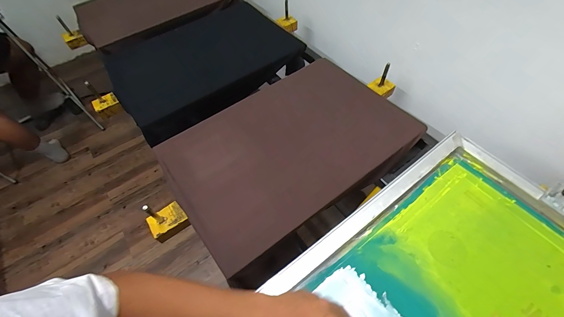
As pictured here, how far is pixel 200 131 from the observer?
28.29 inches

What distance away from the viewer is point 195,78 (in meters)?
1.246

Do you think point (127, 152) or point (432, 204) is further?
point (127, 152)

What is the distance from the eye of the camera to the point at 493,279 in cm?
47.9

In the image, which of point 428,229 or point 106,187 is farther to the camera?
point 106,187

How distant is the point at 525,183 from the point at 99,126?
223.1 centimetres

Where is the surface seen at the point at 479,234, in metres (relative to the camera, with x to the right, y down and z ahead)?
(0.402, 0.155, 0.525)

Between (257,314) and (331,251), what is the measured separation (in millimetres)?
209

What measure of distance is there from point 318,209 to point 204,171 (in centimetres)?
28.7

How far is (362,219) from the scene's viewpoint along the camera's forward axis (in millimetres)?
523

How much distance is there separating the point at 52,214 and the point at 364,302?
1843 millimetres

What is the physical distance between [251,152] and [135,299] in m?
0.413

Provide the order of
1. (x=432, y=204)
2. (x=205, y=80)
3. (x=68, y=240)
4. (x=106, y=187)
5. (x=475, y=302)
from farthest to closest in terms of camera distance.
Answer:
(x=106, y=187)
(x=68, y=240)
(x=205, y=80)
(x=432, y=204)
(x=475, y=302)

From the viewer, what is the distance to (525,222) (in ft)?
1.753

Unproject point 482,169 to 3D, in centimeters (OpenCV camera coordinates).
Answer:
(46.4, 2.4, 59.7)

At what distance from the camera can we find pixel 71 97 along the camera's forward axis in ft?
5.726

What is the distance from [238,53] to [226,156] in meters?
0.644

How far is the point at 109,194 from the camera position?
1.548 metres

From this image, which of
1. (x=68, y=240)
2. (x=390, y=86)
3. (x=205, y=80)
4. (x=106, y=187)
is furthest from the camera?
(x=106, y=187)

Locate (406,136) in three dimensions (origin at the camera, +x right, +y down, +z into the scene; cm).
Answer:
(31.6, -5.5, 65.8)

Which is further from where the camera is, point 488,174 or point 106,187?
point 106,187

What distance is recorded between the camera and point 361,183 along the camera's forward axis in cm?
64.1

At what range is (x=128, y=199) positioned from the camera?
1.554 meters
